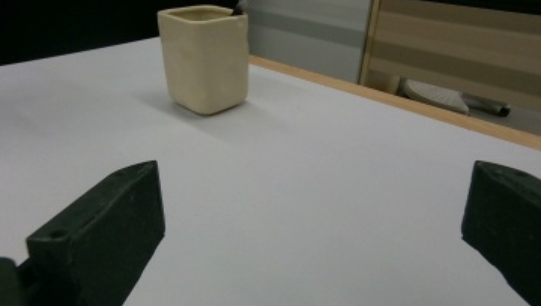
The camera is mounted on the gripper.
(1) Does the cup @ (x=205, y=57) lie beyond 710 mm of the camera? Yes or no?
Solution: no
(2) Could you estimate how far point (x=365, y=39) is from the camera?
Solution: The camera is separated from point (x=365, y=39) by 1480 mm.
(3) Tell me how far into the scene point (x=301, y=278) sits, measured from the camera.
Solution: The depth at point (x=301, y=278) is 203 mm.
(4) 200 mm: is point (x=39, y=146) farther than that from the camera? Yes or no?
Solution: yes
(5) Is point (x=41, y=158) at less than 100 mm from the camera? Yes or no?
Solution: no
